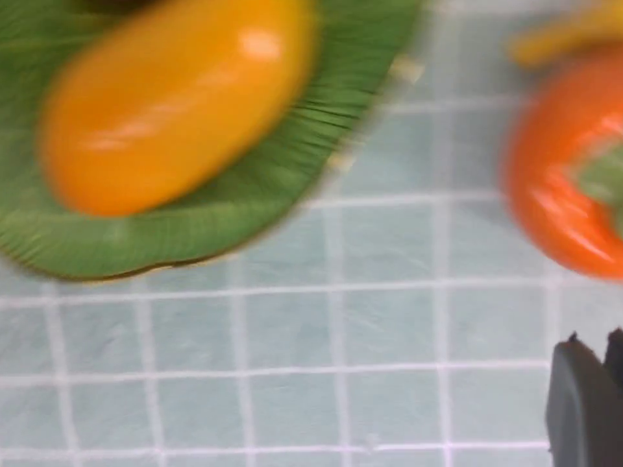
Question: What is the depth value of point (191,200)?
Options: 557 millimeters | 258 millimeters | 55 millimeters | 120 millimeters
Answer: 258 millimeters

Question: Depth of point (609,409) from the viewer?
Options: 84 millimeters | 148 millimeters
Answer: 84 millimeters

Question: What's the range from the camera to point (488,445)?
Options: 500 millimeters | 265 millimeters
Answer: 265 millimeters

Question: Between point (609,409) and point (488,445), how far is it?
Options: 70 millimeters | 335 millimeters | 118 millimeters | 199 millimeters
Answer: 199 millimeters

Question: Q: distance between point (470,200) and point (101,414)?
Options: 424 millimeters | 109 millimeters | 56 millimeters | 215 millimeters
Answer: 215 millimeters

